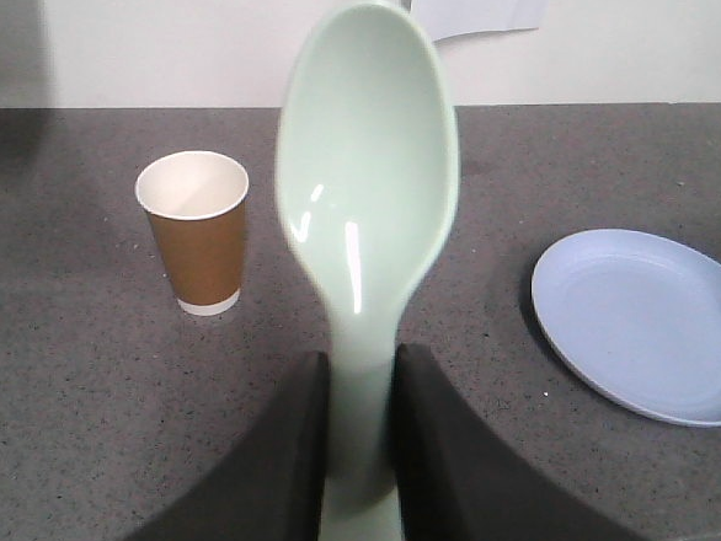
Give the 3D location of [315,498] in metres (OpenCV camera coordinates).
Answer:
(-0.006, 0.033, 0.089)

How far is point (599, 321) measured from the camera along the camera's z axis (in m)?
0.556

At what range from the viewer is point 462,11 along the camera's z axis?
2.297ft

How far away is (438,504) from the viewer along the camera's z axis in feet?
0.249

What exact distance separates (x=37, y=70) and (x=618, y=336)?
2.317 ft

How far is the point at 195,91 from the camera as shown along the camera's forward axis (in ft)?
2.495

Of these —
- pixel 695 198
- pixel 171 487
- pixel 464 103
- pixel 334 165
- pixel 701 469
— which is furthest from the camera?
pixel 464 103

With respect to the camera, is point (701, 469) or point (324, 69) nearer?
point (324, 69)

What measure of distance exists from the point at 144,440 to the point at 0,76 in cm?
52.0

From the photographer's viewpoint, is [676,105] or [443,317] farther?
[676,105]

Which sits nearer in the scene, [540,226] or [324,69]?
[324,69]

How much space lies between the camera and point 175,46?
716 millimetres

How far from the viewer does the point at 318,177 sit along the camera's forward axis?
12.5 cm

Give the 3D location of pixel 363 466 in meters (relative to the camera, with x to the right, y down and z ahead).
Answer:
(0.001, 0.035, 0.112)

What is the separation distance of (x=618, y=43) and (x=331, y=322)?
2.700 ft

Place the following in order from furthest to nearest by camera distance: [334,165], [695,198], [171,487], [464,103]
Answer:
[464,103]
[695,198]
[171,487]
[334,165]

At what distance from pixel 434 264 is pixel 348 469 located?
49.8 centimetres

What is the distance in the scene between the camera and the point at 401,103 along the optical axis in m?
0.130

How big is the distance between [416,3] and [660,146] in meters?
0.377

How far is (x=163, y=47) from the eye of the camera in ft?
2.346

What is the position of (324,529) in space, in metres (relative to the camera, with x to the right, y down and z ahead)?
(-0.007, 0.048, 0.115)

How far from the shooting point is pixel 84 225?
1.993 feet

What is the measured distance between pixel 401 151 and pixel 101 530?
1.275 ft
